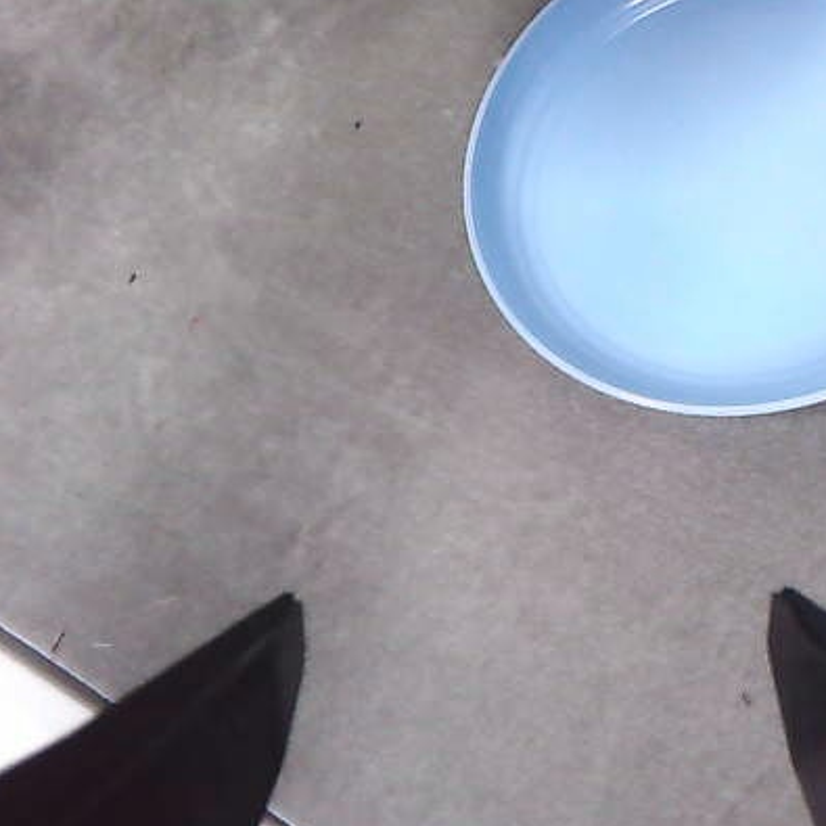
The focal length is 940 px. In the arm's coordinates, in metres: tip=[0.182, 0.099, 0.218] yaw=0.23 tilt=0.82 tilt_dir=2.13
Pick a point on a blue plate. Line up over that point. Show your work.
Blue plate: pixel (760, 153)
Spot straight below the gripper: (739, 724)
Offset right in the image ≈ 0.025 m
Offset up in the image ≈ 0.203 m
Image right, in the arm's axes = (cos(yaw), sin(yaw)) = (cos(0.23), sin(0.23)) = (0.974, 0.228)
Image up, in the arm's axes = (-sin(yaw), cos(yaw)) = (-0.228, 0.974)
Move = offset right × image right + offset up × image up = 0.025 × (0.974, 0.228) + 0.203 × (-0.228, 0.974) = (-0.022, 0.203) m
Goal = tip + move = (0.182, 0.099) + (-0.022, 0.203) = (0.160, 0.302) m
Length of the move = √((-0.022)² + 0.203²) = 0.204 m
Lined up before moving (within 0.02 m)? 0.204 ≥ 0.02, so no
